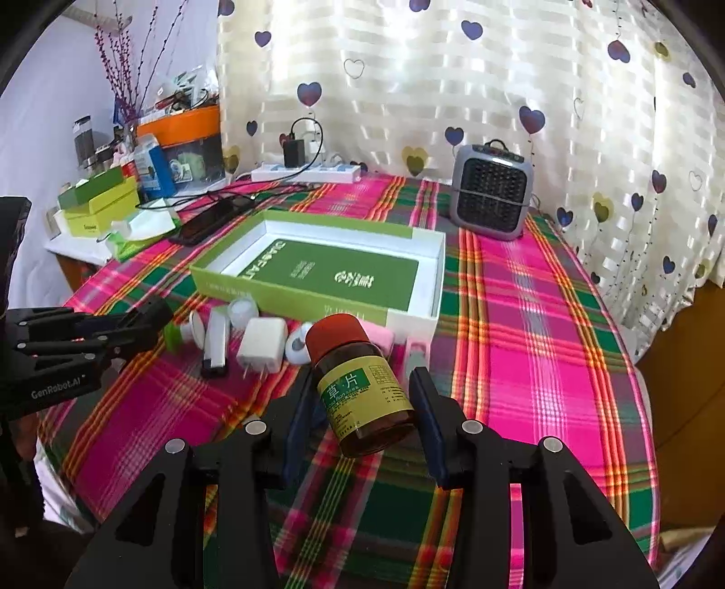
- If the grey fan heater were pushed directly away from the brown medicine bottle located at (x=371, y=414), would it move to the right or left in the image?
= right
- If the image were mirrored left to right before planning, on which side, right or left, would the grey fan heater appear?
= left
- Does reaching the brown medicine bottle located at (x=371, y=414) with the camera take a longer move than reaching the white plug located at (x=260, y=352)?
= no
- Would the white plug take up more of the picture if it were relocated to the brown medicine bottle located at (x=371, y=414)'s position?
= yes
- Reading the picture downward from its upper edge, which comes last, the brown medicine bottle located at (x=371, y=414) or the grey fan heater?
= the brown medicine bottle
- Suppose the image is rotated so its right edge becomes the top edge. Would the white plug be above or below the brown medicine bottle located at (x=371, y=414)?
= below
